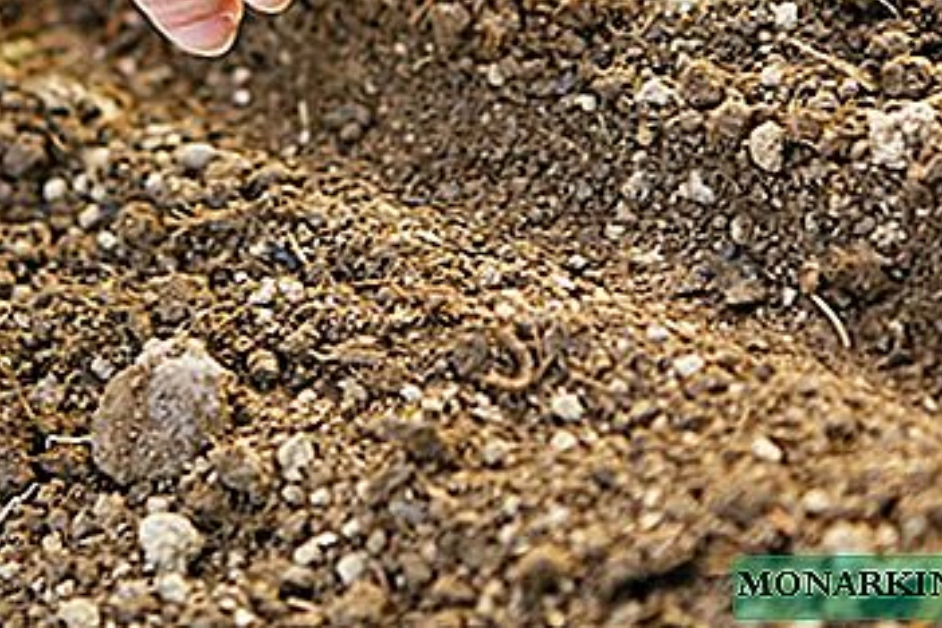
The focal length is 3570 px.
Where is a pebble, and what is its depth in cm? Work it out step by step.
Position in the image: (159, 411)
Edge pixels: (108, 473), (207, 352)
Span in the image = sqrt((207 - 108)^2 + (473 - 352)^2) = 156 px
Actual span ≈ 2.7 cm
Distance = focal length * actual span / span in the image = 3570 * 2.7 / 156 = 61.8 cm
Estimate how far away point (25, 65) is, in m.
0.71
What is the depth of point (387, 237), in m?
0.64
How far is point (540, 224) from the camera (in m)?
0.65
